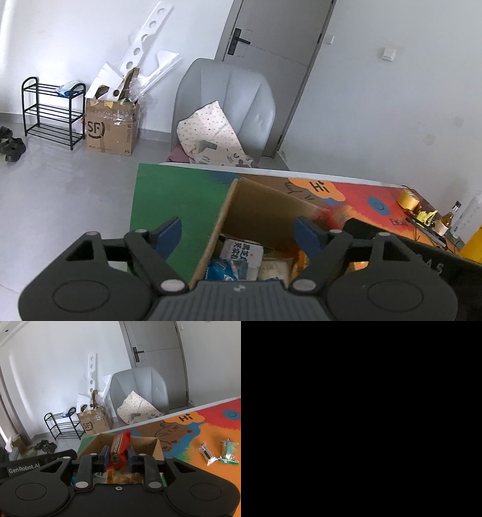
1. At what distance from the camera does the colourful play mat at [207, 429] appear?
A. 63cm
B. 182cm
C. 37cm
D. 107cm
C.
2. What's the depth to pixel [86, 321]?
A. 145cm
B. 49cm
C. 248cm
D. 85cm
A.
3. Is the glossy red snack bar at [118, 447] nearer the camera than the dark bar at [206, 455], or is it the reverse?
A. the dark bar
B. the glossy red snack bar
B.
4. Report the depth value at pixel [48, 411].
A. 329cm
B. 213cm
B.
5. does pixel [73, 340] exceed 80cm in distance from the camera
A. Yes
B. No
A.
